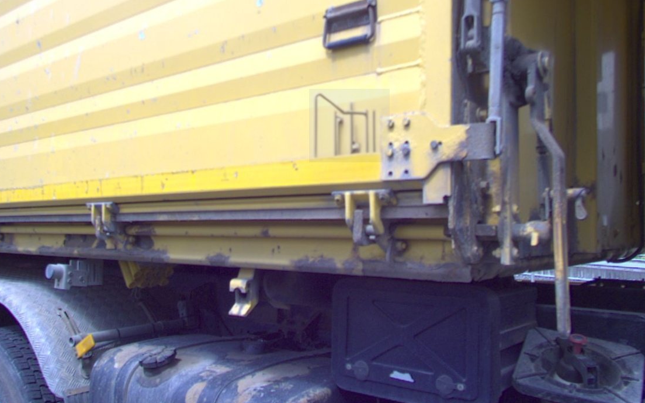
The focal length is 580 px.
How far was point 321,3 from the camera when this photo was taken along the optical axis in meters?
1.32

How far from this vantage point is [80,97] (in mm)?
1600

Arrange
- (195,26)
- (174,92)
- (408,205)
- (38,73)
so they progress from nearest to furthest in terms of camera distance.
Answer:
(408,205), (195,26), (38,73), (174,92)

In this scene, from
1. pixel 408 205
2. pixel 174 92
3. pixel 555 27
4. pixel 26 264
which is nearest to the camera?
pixel 408 205

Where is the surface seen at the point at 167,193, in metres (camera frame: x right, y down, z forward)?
(-0.43, -0.02, 1.58)

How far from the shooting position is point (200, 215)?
59.5 inches

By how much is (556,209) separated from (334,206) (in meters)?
0.48

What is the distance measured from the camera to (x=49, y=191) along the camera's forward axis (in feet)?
6.20

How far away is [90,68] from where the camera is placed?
1596 millimetres

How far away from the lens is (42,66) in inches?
66.3

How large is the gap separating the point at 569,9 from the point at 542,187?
379 mm

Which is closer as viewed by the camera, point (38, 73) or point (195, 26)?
point (195, 26)

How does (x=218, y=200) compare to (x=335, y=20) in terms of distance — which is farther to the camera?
(x=218, y=200)

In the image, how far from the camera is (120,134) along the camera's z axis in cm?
189

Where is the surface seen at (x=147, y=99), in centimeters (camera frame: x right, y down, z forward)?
(-57, -32, 185)

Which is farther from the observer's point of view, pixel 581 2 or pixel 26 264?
pixel 26 264

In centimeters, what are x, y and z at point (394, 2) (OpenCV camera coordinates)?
(14, -39, 120)

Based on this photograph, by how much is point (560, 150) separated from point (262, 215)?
68cm

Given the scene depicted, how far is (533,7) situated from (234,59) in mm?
866

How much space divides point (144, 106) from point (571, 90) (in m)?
1.24

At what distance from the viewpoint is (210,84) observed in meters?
1.54

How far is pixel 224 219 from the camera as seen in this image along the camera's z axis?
1522 mm

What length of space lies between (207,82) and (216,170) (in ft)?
0.94
